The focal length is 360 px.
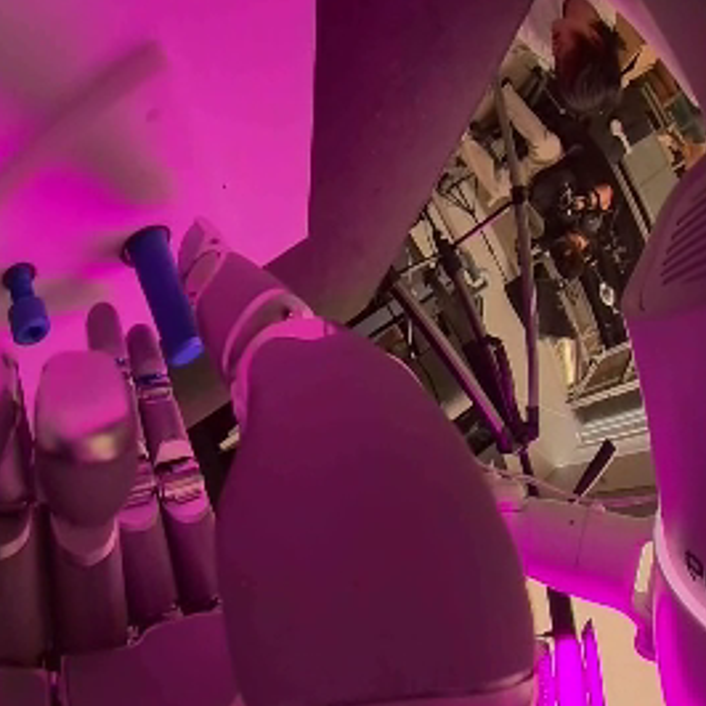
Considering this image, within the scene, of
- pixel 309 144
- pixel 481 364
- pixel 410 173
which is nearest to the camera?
pixel 309 144

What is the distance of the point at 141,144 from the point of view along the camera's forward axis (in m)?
0.090

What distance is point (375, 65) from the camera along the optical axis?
0.144 m

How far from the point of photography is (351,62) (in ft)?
0.436

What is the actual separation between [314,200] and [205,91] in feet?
0.393

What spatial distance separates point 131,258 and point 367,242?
259 millimetres

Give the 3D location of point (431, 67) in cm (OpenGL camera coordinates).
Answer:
(4.7, 11.8, -17.0)

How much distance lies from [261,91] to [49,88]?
0.233 ft

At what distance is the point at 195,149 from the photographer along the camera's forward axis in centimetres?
11.0

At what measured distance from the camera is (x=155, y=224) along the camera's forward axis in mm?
121

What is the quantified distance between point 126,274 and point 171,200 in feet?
0.116

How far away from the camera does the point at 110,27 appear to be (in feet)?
0.190

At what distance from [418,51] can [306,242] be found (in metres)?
0.133

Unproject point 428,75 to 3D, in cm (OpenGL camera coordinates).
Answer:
(4.7, 11.7, -17.5)

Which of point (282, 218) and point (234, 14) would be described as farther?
point (282, 218)

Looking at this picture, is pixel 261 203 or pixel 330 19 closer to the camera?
pixel 330 19

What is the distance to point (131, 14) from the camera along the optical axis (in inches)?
2.34

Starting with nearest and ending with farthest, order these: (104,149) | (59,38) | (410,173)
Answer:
(59,38), (104,149), (410,173)

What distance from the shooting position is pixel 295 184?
0.179 m

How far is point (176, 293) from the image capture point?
4.47 inches

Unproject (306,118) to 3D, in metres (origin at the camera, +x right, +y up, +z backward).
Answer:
(-0.015, 0.080, -0.141)

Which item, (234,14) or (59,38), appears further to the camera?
(234,14)
